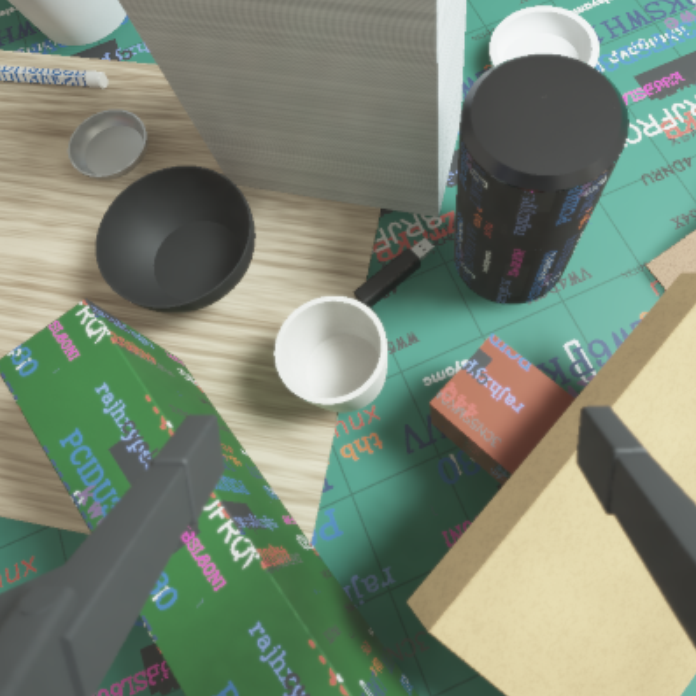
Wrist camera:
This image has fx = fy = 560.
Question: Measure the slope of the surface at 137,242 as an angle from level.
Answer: 53°

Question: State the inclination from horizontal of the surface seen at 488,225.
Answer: 90°

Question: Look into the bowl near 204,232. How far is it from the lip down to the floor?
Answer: 3.2 centimetres

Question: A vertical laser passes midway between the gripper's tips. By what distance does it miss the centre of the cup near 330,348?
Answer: 7.7 centimetres

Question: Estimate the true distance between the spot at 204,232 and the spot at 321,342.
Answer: 10.3 centimetres

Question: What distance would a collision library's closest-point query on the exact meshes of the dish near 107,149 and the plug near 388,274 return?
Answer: 17.2 centimetres

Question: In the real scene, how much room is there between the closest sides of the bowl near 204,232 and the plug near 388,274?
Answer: 5.9 centimetres

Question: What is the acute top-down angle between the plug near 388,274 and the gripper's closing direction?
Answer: 39°

